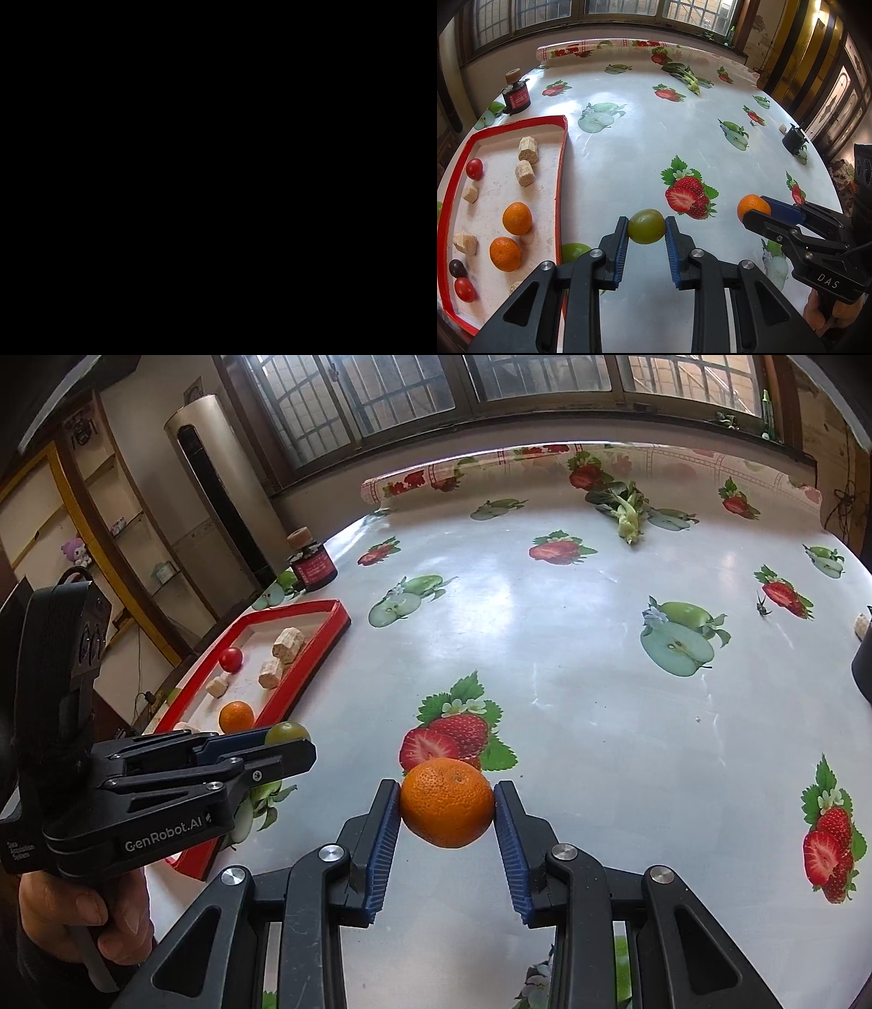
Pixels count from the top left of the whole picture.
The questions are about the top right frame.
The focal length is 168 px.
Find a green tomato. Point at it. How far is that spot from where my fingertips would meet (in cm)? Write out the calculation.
Where the fingertips would meet: at (645, 221), depth: about 13.1 cm
Green tomato: at (646, 226), depth: about 10.9 cm
Forward = object depth - fingertip depth = 10.9 - 13.1 = -2.2 cm
Right of the fingertips: about 0.1 cm
Down from the fingertips: about -0.3 cm
Total distance = sqrt(forward^2 + right^2 + down^2) = sqrt((-2.2)^2 + 0.1^2 + (-0.3)^2) = 2.2 cm
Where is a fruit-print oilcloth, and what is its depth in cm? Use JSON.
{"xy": [633, 141], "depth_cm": 24.3}
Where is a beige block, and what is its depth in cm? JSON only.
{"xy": [783, 128], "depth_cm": 37.0}
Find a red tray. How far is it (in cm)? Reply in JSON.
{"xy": [560, 174], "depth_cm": 18.1}
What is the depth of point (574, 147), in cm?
22.1
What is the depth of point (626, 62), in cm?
44.9
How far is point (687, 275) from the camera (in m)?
0.067
